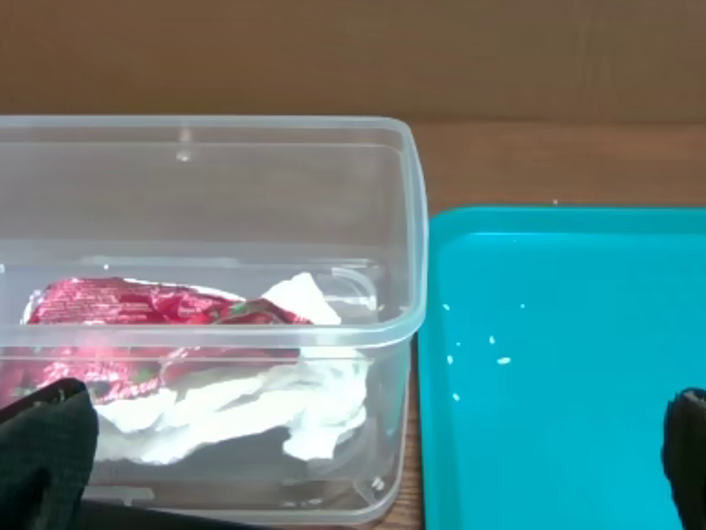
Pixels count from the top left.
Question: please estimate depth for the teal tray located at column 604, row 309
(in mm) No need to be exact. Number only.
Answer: 357

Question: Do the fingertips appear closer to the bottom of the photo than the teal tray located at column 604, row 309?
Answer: yes

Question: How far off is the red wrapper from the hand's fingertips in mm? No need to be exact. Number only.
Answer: 193

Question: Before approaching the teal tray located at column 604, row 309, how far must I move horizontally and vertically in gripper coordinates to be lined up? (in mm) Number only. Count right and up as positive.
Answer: 133, -143

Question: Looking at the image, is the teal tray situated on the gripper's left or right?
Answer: right

